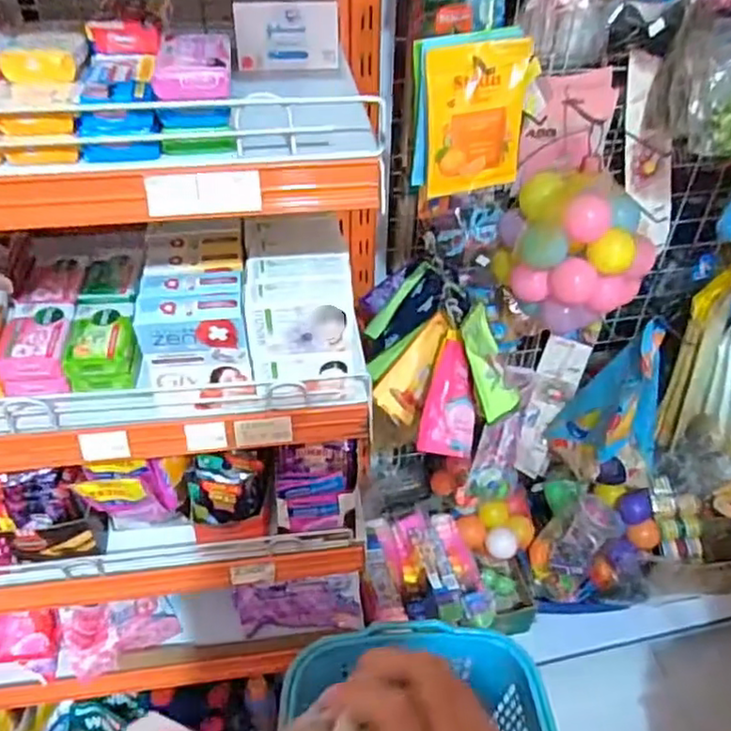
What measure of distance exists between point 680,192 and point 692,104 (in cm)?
24.2

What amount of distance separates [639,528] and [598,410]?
13.01 inches

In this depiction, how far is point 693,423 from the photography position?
1323mm

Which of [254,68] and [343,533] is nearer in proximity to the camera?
[254,68]

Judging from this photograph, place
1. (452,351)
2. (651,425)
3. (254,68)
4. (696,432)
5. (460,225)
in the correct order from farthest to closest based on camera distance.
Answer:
(696,432) > (651,425) > (460,225) > (452,351) > (254,68)

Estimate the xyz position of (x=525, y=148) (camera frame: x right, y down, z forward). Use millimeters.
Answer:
(215, -290, 881)

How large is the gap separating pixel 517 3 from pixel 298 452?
0.631 metres

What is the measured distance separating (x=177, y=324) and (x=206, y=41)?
0.704ft

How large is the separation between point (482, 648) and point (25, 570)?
21.33 inches

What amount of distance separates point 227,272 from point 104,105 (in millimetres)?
192

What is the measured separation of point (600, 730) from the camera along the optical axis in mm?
1310

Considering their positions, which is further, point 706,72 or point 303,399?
point 706,72

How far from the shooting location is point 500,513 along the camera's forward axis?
1290 millimetres

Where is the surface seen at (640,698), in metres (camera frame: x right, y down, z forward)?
(0.549, 0.665, 1.313)

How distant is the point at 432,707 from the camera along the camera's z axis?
0.933ft

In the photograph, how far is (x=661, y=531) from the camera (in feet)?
4.327

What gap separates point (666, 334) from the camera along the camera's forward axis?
107.6 cm

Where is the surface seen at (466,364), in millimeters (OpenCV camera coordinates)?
(121, -2, 790)

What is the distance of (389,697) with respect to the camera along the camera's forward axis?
0.276 meters

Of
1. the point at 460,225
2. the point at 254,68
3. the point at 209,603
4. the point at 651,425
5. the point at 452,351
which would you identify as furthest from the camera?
the point at 651,425

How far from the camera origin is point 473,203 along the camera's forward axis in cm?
89.7

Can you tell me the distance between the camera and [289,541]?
31.30 inches

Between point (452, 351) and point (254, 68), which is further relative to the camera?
point (452, 351)
